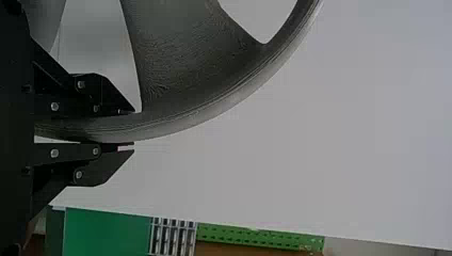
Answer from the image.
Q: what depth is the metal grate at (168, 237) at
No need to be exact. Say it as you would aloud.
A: One hundred thirteen centimetres.
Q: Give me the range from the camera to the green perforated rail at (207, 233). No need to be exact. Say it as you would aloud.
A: One hundred thirty-one centimetres.
